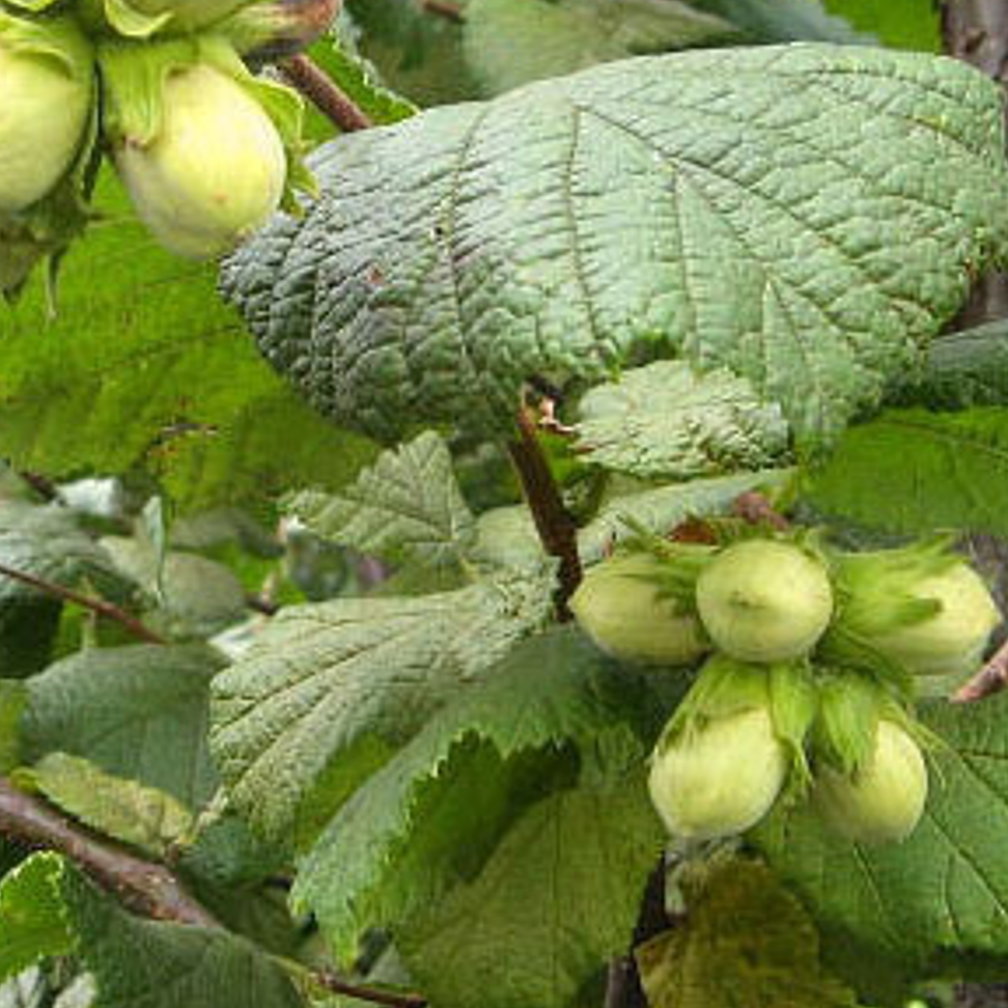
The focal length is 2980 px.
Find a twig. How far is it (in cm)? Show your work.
Location: (547, 509)
Opposite edges: (519, 407), (565, 617)
Size in the image = sqrt((565 - 519)^2 + (617 - 407)^2) = 215 px
Real size ≈ 2.7 cm
Distance from the camera = focal length * real size / size in the image = 2980 * 2.7 / 215 = 37.4 cm
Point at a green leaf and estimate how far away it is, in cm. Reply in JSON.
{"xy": [610, 166], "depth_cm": 33.0}
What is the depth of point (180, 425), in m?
0.403
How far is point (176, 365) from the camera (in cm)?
39.4
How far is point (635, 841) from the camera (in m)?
0.392
